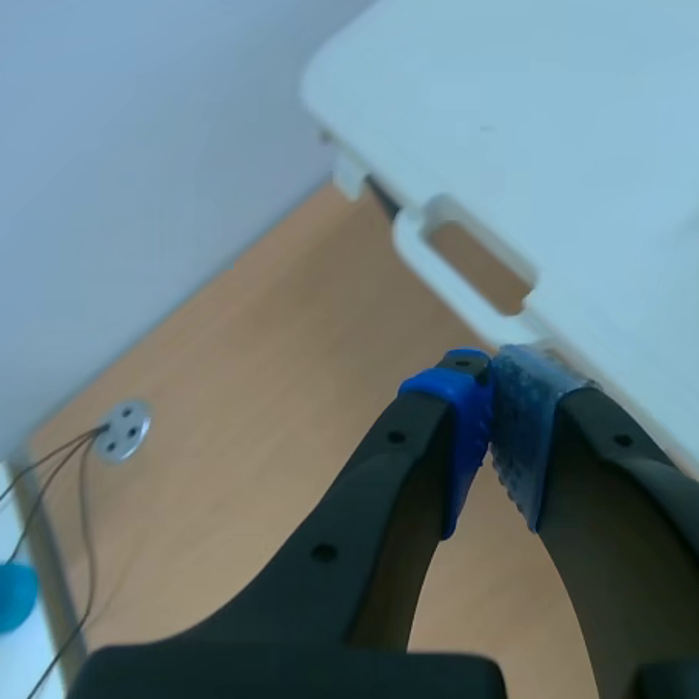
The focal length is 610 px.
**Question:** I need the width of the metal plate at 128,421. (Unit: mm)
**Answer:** A grasp on the metal plate at 128,421 requires a jaw opening of about 78 millimeters.

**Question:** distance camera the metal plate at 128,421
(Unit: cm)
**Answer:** In this image, the depth of the metal plate at 128,421 is roughly 68 centimeters.

